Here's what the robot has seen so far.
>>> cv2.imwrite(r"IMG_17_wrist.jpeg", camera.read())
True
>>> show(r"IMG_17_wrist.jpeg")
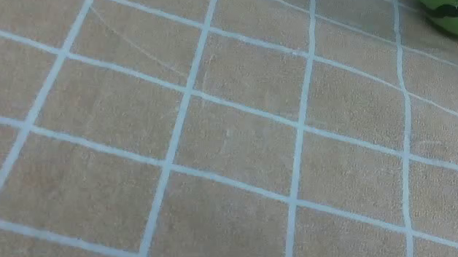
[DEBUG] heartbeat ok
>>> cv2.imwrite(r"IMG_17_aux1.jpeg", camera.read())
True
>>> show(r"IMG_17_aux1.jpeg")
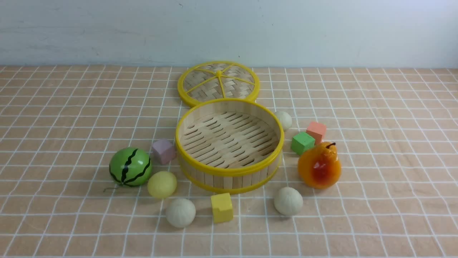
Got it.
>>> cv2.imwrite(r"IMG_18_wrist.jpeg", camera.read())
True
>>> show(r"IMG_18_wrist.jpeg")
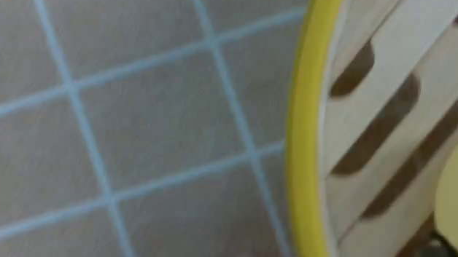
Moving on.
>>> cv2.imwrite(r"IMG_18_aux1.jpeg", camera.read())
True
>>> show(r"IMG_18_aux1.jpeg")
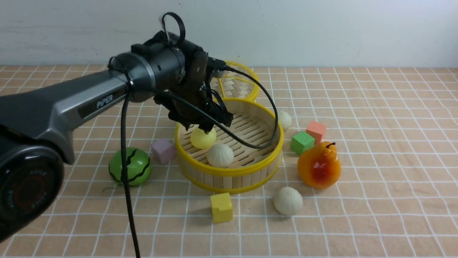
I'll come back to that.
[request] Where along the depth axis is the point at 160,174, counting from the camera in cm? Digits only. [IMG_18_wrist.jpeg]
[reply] 21.0
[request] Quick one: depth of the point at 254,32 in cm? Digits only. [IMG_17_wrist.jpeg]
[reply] 30.4
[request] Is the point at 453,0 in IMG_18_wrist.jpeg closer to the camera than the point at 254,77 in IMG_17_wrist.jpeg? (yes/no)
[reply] yes
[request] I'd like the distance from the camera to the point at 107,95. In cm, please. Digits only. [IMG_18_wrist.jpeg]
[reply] 21.5
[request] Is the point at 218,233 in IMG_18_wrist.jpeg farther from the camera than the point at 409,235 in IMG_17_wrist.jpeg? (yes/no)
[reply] no
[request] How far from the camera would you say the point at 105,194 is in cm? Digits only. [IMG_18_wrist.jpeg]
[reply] 21.4
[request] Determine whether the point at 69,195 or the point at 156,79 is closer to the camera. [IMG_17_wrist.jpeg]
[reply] point at 69,195
